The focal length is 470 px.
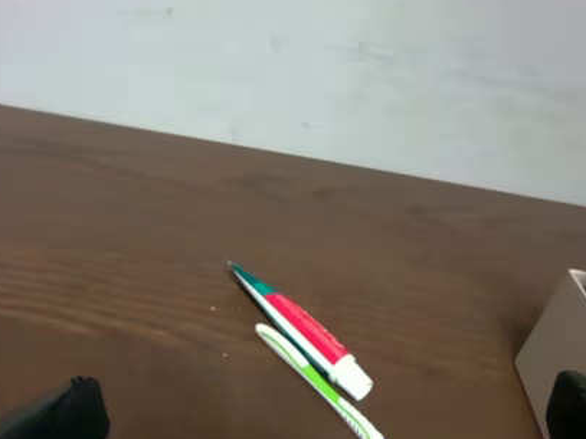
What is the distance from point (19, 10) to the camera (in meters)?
0.557

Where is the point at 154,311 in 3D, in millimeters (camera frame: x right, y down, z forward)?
(-100, 67, 342)

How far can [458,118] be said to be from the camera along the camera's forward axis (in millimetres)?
592

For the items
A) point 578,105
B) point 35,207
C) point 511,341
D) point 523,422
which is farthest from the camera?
point 578,105

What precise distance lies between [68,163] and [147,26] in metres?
0.186

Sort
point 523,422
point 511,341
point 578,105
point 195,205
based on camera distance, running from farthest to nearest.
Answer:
point 578,105 > point 195,205 > point 511,341 > point 523,422

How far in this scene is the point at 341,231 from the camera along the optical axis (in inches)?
19.00

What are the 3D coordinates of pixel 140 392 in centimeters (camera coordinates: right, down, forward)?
(-9.1, 10.4, 28.1)

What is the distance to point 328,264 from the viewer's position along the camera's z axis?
0.428 metres

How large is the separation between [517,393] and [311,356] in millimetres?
155

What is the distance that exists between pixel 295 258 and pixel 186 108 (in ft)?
0.937

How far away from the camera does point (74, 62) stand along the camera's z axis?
1.913 feet

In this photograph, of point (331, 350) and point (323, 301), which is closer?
point (331, 350)

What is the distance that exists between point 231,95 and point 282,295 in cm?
32.9

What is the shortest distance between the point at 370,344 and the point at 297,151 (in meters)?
0.339

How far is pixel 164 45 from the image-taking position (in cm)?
56.7

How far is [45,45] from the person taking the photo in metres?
0.574

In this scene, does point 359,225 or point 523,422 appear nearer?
point 523,422

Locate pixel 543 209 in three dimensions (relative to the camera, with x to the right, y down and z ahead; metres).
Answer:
(0.340, -0.014, 0.617)

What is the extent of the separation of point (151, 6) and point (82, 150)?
0.598 feet

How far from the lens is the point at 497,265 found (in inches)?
18.63

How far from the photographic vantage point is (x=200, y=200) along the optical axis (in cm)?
48.9

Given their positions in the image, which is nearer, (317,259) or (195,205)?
(317,259)
